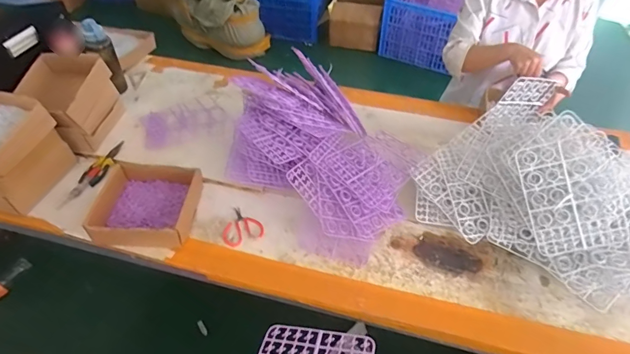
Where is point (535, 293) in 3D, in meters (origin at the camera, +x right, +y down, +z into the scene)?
(0.466, 0.245, 0.860)

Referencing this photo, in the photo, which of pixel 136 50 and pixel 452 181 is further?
pixel 136 50

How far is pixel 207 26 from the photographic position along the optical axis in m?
2.318

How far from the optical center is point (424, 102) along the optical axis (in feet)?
4.390

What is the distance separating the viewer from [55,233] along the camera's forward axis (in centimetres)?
96.5

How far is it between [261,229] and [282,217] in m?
0.059

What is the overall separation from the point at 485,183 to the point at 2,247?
172.8cm

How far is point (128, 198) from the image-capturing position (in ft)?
3.311

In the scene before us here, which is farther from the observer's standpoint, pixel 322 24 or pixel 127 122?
pixel 322 24

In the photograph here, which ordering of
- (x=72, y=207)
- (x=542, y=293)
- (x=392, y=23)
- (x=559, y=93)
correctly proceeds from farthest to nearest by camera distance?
(x=392, y=23), (x=559, y=93), (x=72, y=207), (x=542, y=293)

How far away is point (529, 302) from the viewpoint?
0.847 m

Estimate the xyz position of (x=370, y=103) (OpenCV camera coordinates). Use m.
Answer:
(0.177, -0.238, 1.310)

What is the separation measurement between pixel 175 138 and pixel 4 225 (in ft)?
1.539

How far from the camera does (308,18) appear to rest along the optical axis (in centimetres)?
248.2

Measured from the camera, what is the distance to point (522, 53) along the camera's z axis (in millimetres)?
1141

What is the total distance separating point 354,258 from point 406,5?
6.056 feet

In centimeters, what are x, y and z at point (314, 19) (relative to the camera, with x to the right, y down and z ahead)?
(-0.5, -96.6, 248.8)

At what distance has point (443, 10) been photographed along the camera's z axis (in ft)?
7.360

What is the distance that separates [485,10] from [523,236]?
731mm

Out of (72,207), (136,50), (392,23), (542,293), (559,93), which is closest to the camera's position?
(542,293)

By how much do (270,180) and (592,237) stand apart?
2.303ft

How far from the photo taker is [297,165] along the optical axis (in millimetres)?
922

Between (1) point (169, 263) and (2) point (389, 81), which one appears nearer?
(1) point (169, 263)
